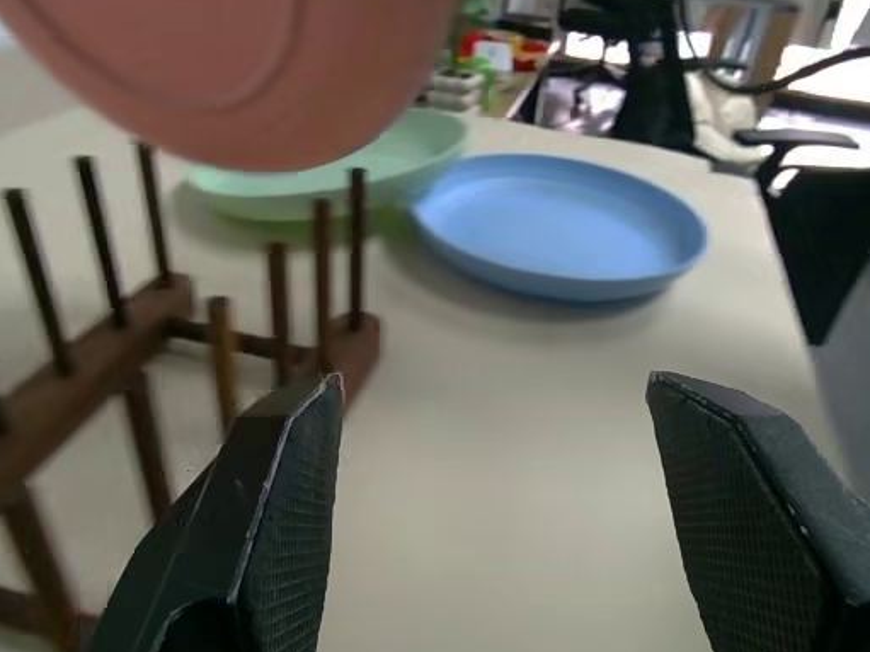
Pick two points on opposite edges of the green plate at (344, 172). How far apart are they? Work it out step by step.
Actual size ≈ 18.4 cm
Opposite edges: (213, 207), (464, 141)
Size in the image = √((464 - 213)² + (207 - 141)²) = 260 px
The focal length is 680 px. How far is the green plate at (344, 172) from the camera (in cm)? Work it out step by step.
Depth = focal length · actual size / size in the image = 680 · 18.4 / 260 = 48.1 cm
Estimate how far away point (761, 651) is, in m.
0.070
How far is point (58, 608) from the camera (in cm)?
18.9
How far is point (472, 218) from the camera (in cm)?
47.9
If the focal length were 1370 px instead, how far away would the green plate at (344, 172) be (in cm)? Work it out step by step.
Depth = focal length · actual size / size in the image = 1370 · 18.4 / 260 = 97.0 cm
